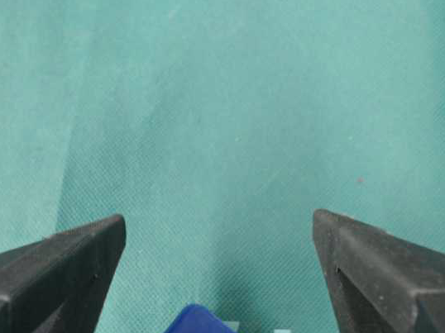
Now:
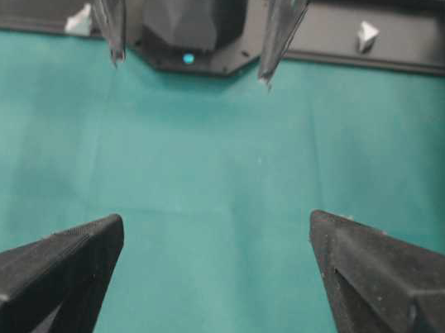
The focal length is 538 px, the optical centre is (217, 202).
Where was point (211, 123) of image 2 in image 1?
out of view
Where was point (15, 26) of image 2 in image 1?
out of view
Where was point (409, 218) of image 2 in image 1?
out of view
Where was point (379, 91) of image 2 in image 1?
out of view
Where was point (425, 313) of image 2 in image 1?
on the gripper
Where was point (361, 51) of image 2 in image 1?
out of view
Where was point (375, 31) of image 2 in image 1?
out of view
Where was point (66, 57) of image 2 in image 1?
out of view
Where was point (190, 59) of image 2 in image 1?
out of view
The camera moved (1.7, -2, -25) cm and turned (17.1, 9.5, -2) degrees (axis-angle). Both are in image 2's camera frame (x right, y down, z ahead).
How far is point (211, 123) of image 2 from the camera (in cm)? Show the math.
In image 1: out of view, so can't triangulate
Depth by eye ≈ 58.1 cm
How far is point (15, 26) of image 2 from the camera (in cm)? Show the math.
In image 1: out of view, so can't triangulate
Depth by eye ≈ 61.8 cm
